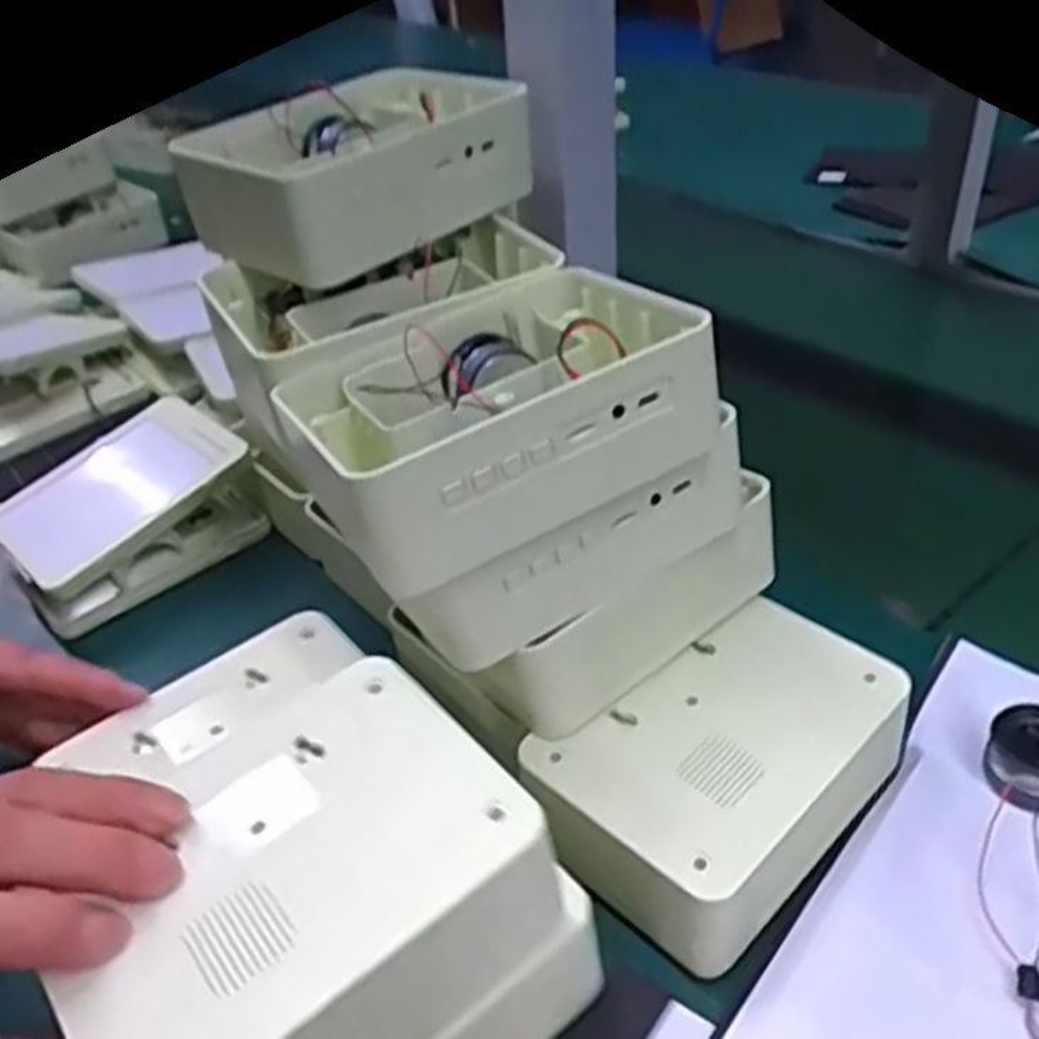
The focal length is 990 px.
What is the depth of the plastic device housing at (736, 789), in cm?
40.8
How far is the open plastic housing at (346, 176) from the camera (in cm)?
46.4
